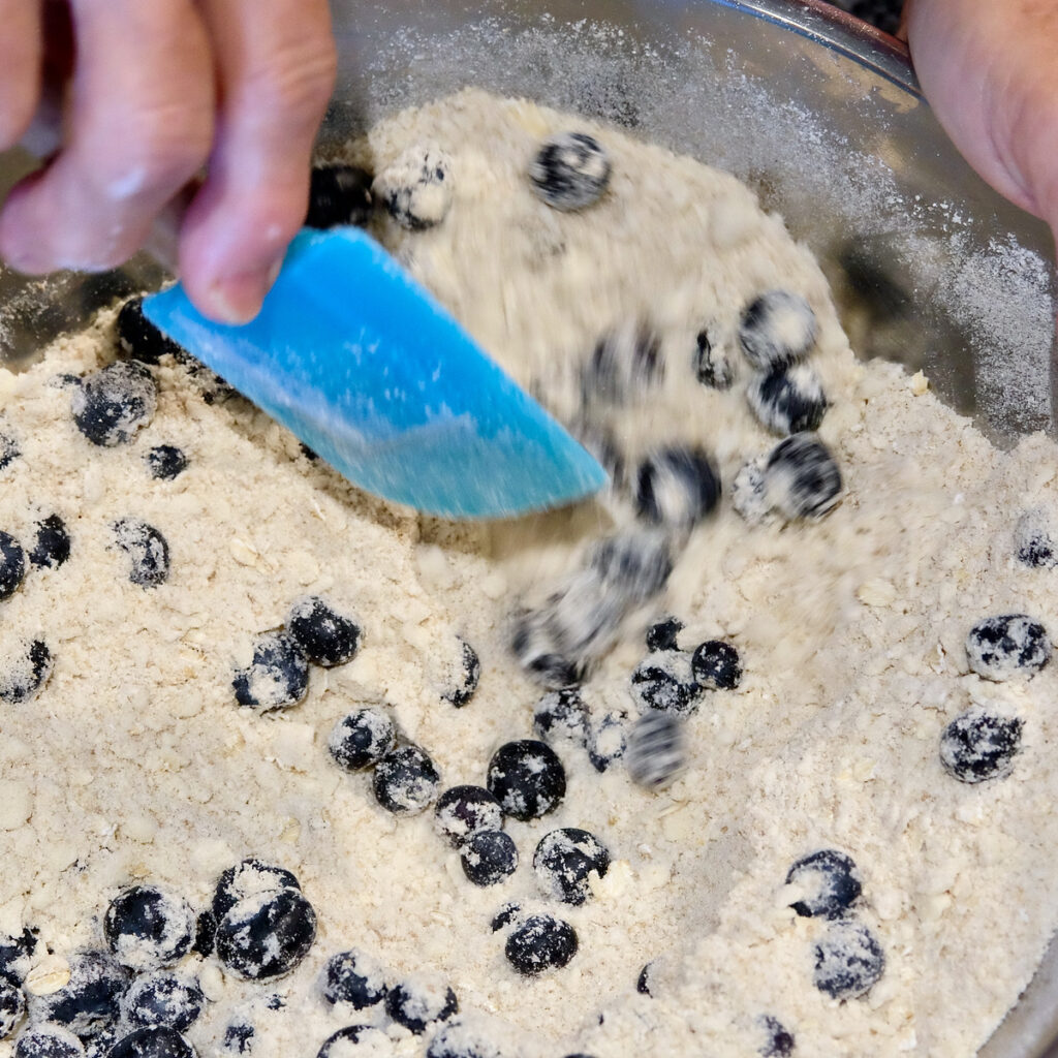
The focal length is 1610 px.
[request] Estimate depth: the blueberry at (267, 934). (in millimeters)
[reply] Around 261mm.
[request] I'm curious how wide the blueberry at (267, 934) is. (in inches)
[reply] Around 0.6in.
